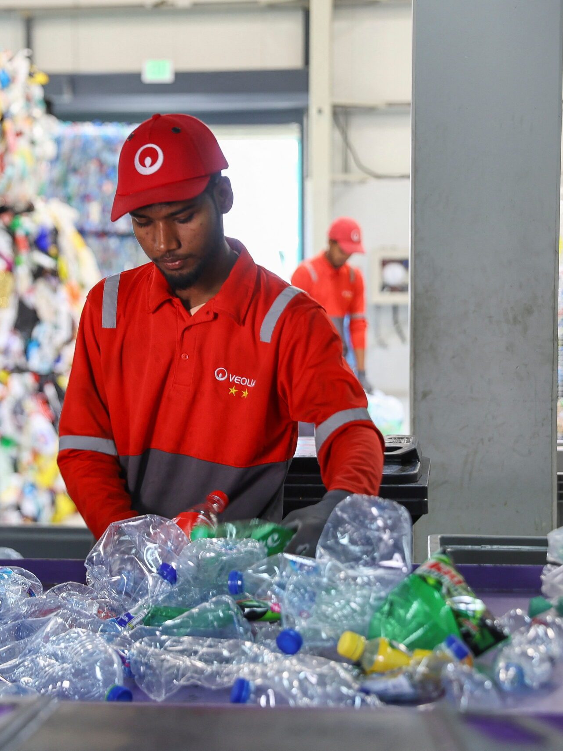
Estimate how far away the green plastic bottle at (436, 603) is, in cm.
131.1
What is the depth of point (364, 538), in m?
1.619
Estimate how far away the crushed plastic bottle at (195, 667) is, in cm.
133.0
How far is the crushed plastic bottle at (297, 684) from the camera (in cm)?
122.3
